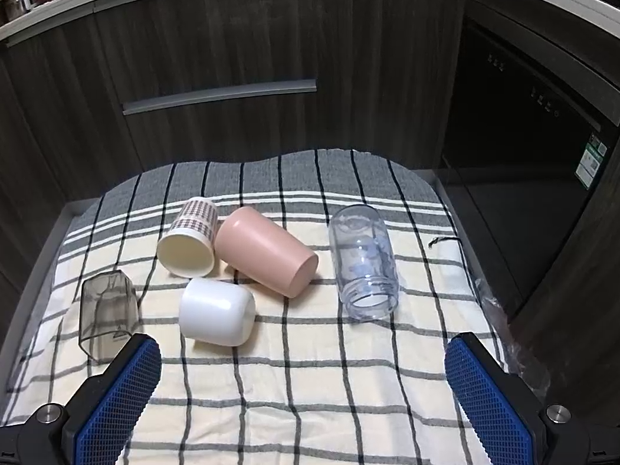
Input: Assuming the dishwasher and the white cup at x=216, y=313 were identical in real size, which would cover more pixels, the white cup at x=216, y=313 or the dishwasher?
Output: The white cup
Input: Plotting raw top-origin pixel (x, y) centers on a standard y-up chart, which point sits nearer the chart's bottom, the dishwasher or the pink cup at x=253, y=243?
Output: The dishwasher
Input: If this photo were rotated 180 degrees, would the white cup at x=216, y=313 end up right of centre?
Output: Yes
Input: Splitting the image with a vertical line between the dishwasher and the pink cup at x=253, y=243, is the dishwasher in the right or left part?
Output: Right
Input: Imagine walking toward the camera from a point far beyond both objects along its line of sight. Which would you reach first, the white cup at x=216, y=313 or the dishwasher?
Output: The dishwasher
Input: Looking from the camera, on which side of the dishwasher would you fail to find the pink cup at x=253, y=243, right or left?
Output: Right
